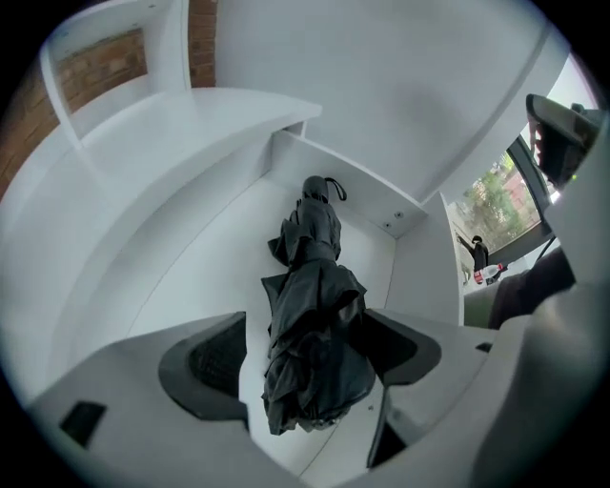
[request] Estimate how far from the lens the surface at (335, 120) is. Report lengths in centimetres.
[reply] 41.8 centimetres
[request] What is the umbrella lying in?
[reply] A white drawer or box
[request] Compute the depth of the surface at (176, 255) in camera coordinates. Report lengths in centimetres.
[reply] 15.4 centimetres
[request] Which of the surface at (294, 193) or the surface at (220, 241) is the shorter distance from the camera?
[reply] The surface at (220, 241)
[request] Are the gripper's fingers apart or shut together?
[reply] Apart; it looks open around the umbrella
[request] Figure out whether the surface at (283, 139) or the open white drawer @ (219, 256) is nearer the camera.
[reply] The open white drawer @ (219, 256)
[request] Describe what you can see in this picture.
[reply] A fisheye view looks down past pale gripper fingers with black tips at a folded black umbrella lying in a white drawer or box. White shelving and some brick wall are visible at the upper left. On the right there is a window with greenery outside and a few items near it.
